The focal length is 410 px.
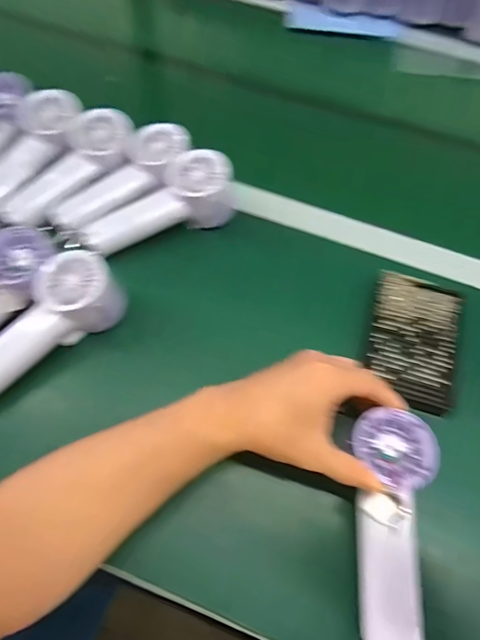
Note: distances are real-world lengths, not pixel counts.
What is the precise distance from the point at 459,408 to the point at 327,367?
242 mm

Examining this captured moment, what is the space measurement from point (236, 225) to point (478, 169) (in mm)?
860

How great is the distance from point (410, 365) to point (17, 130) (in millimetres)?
522

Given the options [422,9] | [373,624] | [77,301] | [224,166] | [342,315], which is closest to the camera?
[373,624]

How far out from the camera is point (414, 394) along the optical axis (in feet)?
1.304

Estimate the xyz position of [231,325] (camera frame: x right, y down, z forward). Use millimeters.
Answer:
(-12, 7, 549)

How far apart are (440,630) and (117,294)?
0.469 meters

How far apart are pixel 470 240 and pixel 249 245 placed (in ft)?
2.841

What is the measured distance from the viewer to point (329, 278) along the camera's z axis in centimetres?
57.3

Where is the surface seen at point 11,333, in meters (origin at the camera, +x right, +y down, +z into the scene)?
(-0.218, 0.012, 0.386)

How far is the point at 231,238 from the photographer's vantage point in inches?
20.11

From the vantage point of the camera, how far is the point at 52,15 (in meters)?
0.769

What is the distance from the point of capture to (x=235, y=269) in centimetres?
52.9

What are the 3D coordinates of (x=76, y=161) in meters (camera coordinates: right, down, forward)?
(-0.194, -0.189, 0.482)

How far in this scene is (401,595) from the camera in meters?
0.303

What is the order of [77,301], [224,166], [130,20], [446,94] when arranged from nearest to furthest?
1. [77,301]
2. [224,166]
3. [130,20]
4. [446,94]

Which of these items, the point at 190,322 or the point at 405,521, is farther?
the point at 190,322

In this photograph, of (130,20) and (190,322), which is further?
(130,20)

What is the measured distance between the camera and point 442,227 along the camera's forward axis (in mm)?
1129

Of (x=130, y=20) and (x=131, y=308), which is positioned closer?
(x=131, y=308)

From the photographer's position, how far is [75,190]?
0.473 m

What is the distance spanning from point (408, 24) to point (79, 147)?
60.9 centimetres

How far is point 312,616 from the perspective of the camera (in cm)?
34.3
